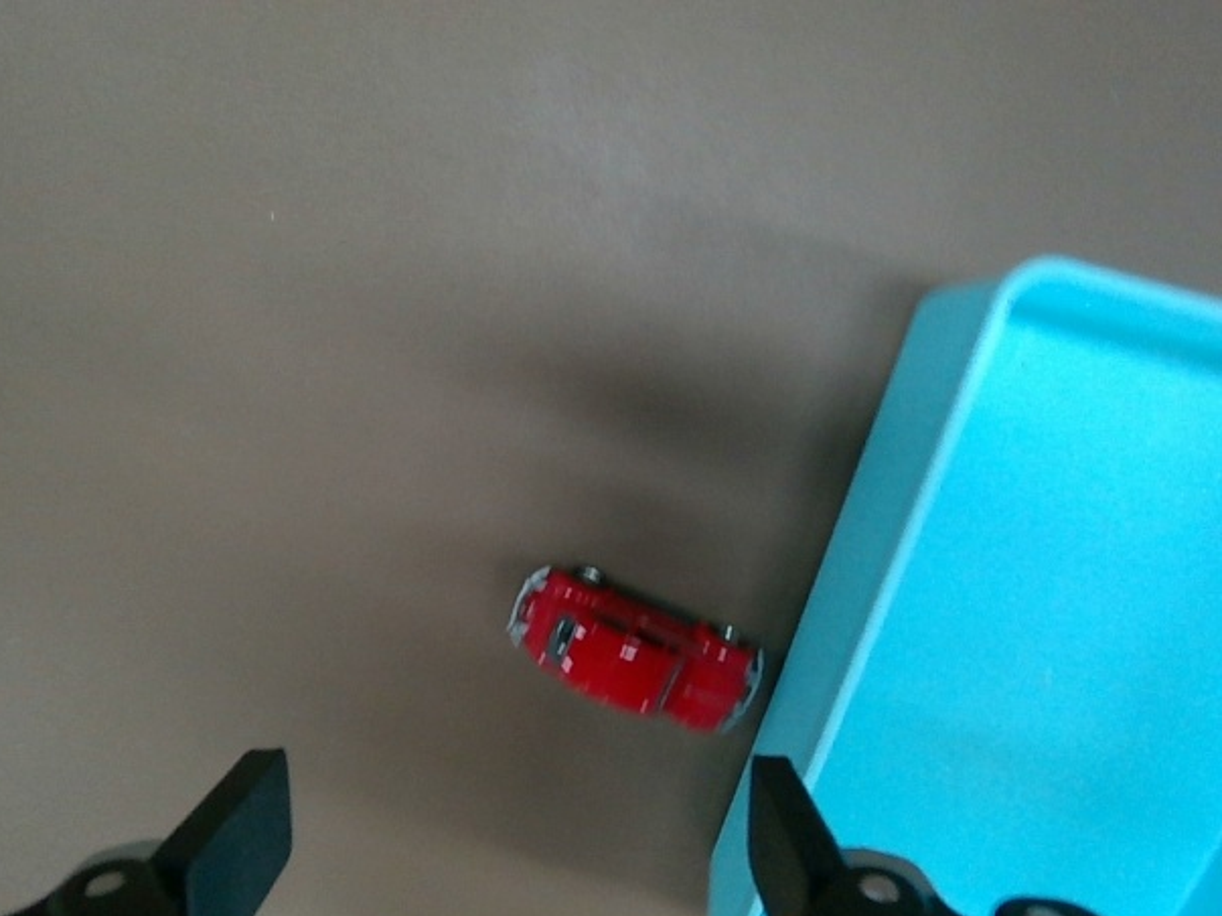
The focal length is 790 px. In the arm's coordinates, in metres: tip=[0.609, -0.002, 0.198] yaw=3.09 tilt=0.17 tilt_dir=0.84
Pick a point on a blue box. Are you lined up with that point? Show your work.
Blue box: at (994, 714)
Spot straight below the gripper: (598, 512)
Offset right in the picture: about 0.184 m
Offset up in the picture: about -0.094 m
Picture right, in the arm's axes = (cos(yaw), sin(yaw)) = (cos(3.09), sin(3.09)) = (-0.999, 0.052)
Picture up, in the arm's axes = (-sin(yaw), cos(yaw)) = (-0.052, -0.999)
Move = offset right * picture right + offset up * picture up = 0.184 * (-0.999, 0.052) + (-0.094) * (-0.052, -0.999) = (-0.179, 0.103) m
New position = tip + move = (0.609, -0.002) + (-0.179, 0.103) = (0.430, 0.101) m
Distance to move = sqrt((-0.179)^2 + 0.103^2) = 0.207 m
Lined up (within 0.02 m)? 0.207 >= 0.02, so no
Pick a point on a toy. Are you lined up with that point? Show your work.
Toy: at (635, 653)
Spot straight below the gripper: (598, 512)
Offset right in the picture: about 0.019 m
Offset up in the picture: about -0.050 m
Picture right, in the arm's axes = (cos(yaw), sin(yaw)) = (cos(3.09), sin(3.09)) = (-0.999, 0.052)
Picture up, in the arm's axes = (-sin(yaw), cos(yaw)) = (-0.052, -0.999)
Move = offset right * picture right + offset up * picture up = 0.019 * (-0.999, 0.052) + (-0.050) * (-0.052, -0.999) = (-0.016, 0.051) m
New position = tip + move = (0.609, -0.002) + (-0.016, 0.051) = (0.593, 0.049) m
Distance to move = sqrt((-0.016)^2 + 0.051^2) = 0.053 m
Lined up (within 0.02 m)? 0.053 >= 0.02, so no
